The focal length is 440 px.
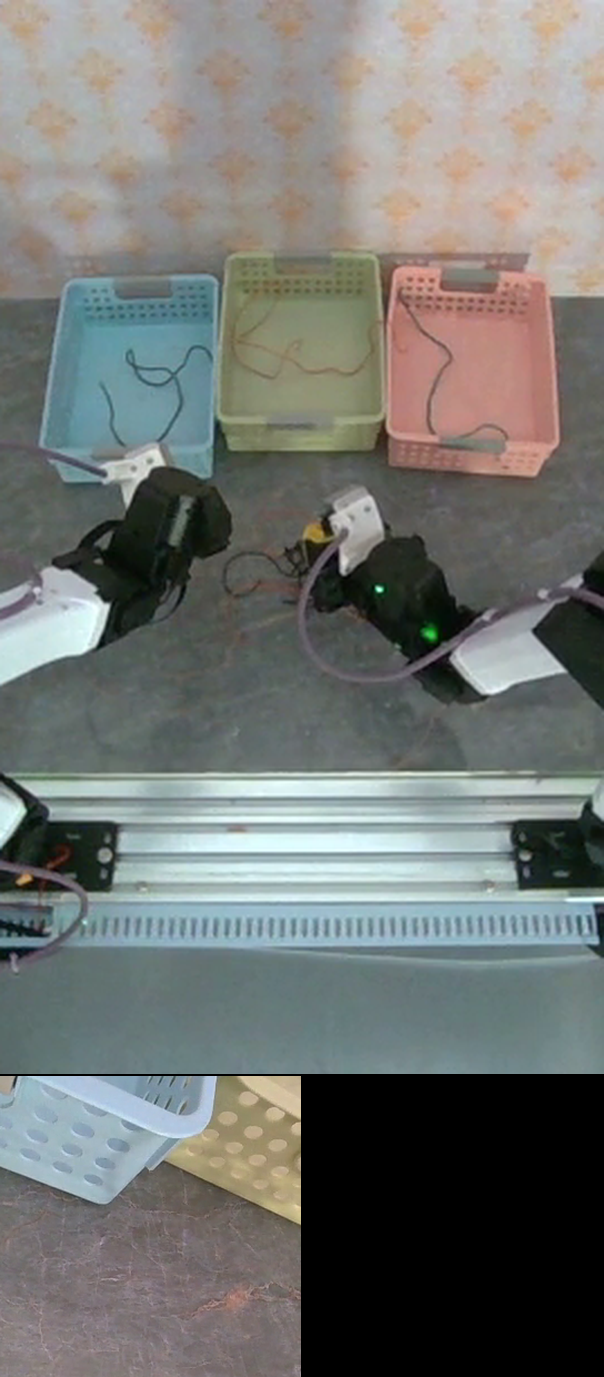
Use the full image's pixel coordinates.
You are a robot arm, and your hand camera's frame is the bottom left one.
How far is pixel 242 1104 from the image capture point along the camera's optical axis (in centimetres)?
19.4

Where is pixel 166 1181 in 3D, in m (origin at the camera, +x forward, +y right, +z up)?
(0.248, 0.009, 0.025)

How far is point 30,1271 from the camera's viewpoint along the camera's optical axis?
0.19m

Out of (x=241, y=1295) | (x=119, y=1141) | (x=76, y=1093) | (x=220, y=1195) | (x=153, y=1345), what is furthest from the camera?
(x=220, y=1195)

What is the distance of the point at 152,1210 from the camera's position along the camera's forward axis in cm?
23.6

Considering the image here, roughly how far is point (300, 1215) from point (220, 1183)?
0.06 meters

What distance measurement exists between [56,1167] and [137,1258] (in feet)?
0.20

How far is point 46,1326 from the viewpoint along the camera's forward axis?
0.612 feet

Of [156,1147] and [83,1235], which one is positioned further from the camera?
[83,1235]

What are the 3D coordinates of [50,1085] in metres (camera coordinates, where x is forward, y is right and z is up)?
(0.133, -0.030, 0.042)

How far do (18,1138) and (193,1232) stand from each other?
0.11 m

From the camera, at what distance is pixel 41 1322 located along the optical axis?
18.7cm

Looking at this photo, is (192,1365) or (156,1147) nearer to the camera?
(156,1147)

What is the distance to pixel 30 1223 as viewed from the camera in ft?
0.66

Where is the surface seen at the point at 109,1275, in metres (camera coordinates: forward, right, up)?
(0.210, -0.020, -0.024)

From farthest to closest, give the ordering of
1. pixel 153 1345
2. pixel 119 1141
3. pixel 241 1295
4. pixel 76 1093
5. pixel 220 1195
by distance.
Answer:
pixel 220 1195
pixel 241 1295
pixel 153 1345
pixel 119 1141
pixel 76 1093

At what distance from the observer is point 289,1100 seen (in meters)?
0.18

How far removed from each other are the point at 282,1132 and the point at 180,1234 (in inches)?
2.88

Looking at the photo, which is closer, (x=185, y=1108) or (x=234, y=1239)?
(x=185, y=1108)

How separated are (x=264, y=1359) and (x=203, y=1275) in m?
0.06

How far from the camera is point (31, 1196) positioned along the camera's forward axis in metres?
0.21

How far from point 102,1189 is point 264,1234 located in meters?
0.11

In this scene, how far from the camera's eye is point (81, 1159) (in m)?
0.18
